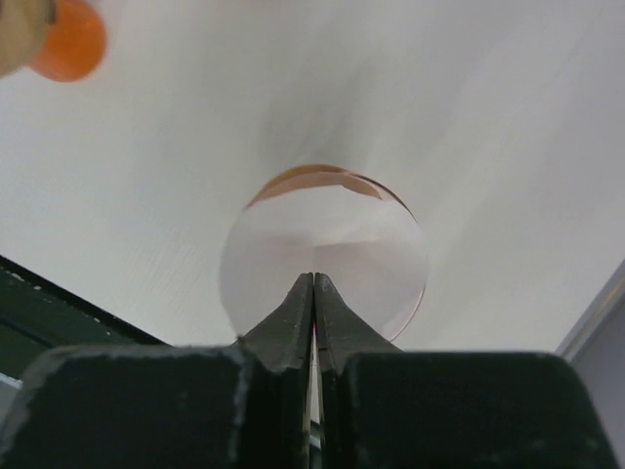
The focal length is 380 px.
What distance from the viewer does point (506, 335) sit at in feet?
1.637

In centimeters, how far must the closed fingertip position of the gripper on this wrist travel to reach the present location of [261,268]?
6.9

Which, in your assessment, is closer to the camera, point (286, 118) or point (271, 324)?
point (271, 324)

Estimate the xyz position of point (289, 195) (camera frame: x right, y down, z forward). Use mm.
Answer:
(-14, -22, 202)

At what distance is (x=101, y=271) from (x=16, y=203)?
11.9cm

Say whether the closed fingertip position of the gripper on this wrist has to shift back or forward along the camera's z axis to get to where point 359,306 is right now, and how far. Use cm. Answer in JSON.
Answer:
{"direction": "forward", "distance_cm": 6.9}

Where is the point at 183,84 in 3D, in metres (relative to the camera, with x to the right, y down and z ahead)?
(-0.148, -0.169, 0.420)

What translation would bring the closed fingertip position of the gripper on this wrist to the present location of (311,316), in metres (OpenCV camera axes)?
(0.000, 0.004, -0.046)

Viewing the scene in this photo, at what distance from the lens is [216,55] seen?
417 mm

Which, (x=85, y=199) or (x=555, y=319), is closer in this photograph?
(x=85, y=199)

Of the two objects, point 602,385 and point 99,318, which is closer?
point 99,318

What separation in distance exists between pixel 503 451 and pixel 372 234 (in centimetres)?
18.7

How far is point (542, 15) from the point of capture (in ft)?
1.414

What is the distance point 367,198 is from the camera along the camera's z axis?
8.26 inches

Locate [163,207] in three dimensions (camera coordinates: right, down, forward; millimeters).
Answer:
(-178, -34, 443)

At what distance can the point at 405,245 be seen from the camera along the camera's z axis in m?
0.216

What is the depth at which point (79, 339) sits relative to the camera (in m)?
0.462

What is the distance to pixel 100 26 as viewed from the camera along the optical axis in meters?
0.397

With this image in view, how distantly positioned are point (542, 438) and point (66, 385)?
39mm

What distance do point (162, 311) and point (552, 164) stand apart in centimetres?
50.9

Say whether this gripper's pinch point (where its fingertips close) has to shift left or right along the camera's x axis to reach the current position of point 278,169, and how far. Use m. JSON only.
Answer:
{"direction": "left", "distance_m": 0.043}

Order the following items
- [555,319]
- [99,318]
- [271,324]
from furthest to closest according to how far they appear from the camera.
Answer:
[555,319] > [99,318] > [271,324]

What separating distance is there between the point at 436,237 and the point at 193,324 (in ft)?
1.042

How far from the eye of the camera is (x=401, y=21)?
1.386 ft

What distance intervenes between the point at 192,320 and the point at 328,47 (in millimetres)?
359

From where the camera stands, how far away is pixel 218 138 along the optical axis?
0.433 metres

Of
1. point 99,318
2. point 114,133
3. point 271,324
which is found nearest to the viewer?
point 271,324
